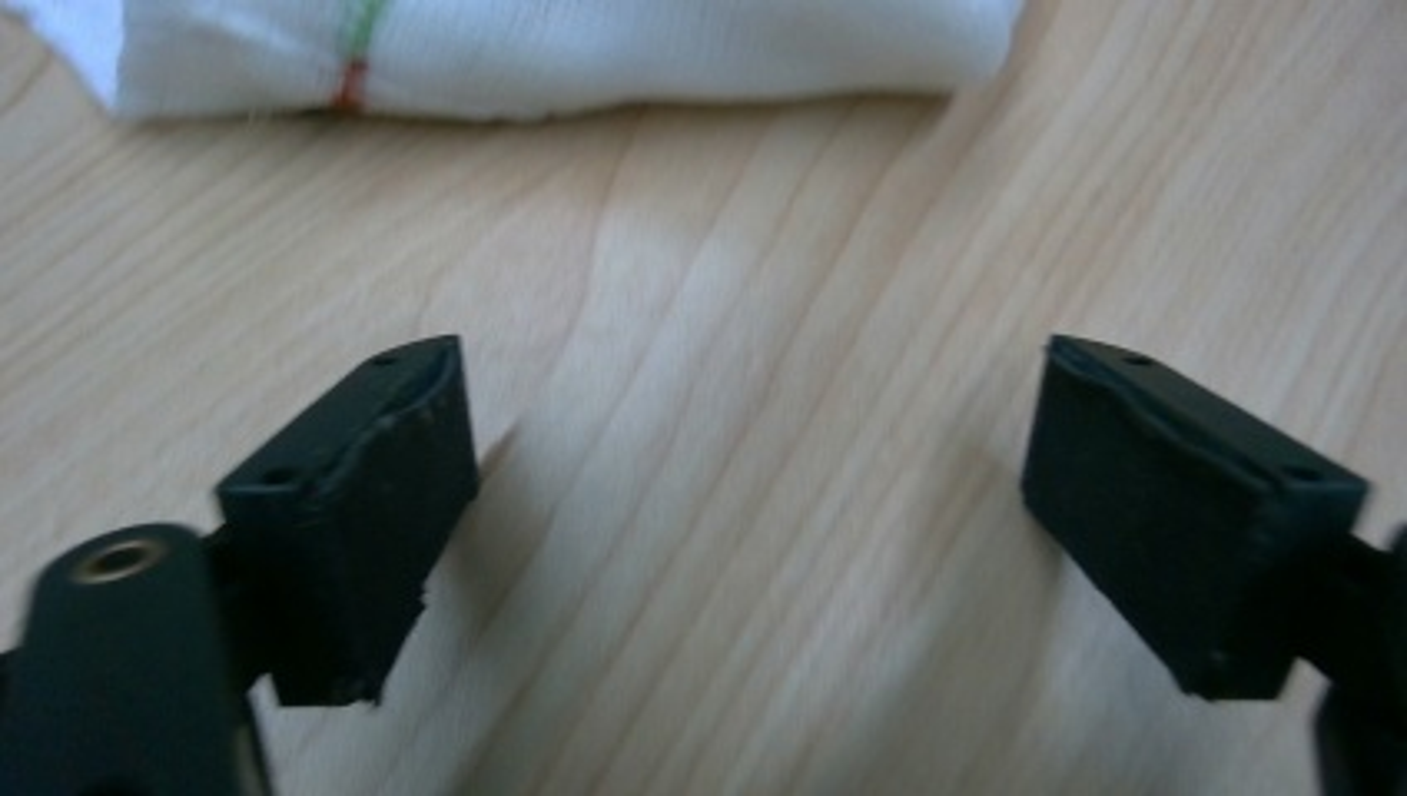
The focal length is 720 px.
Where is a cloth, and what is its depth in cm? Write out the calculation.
Position in the image: (665, 58)
Opposite edges: (71, 61), (1000, 61)
Size in pixels = 1000 − 71 = 929 px
Physical size ≈ 16.6 cm
Depth = focal length × physical size / size in pixels = 720 × 16.6 / 929 = 12.9 cm
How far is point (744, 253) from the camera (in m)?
0.117
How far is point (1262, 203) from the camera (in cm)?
12.2
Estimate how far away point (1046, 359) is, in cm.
8.6
